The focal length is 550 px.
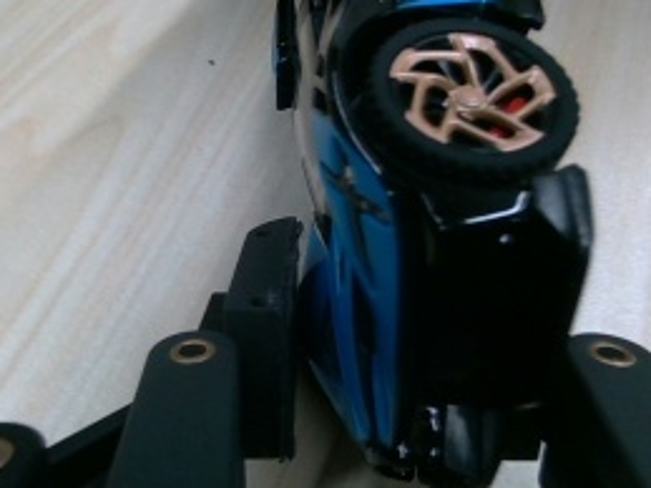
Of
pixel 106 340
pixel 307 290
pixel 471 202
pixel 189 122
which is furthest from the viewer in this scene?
pixel 189 122

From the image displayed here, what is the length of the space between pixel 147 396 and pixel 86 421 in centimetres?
4.8

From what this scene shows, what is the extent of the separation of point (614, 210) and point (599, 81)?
42mm

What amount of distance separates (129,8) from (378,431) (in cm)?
14.3

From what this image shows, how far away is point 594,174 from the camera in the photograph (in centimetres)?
13.1

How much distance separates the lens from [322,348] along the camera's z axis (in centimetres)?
8.0

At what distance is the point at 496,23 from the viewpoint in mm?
72

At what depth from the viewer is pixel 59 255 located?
0.118m

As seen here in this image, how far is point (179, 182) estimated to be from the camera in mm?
128

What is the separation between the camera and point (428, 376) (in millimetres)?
67

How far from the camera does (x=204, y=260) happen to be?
11.8cm

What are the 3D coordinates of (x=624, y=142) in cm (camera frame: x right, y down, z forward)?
(7.5, -2.6, 13.6)

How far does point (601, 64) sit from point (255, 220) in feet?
0.347

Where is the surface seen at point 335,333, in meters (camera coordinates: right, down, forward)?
(0.001, 0.012, 0.076)

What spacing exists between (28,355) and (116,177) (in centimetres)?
4.4

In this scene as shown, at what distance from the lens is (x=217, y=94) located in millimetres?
142

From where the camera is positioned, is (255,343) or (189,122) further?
(189,122)

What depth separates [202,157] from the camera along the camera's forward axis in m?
0.131

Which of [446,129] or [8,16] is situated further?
[8,16]

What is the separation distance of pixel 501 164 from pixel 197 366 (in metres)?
0.043

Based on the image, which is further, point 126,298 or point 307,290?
point 126,298

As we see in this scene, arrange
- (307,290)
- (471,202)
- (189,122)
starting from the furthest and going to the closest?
(189,122) > (307,290) > (471,202)

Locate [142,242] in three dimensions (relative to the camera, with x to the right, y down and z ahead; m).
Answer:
(-0.041, 0.000, 0.120)
